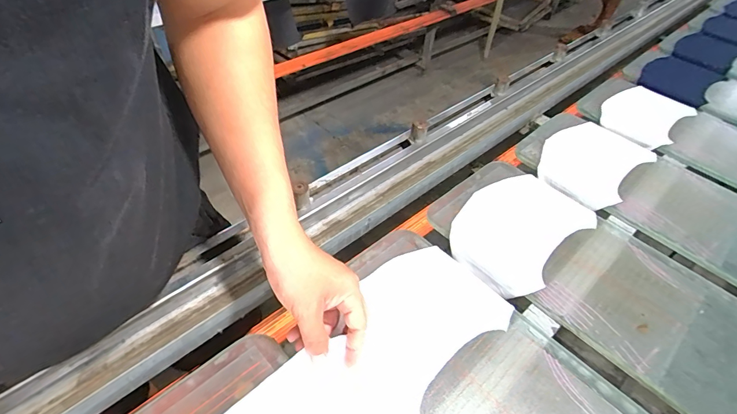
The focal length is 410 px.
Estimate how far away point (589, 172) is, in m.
0.76
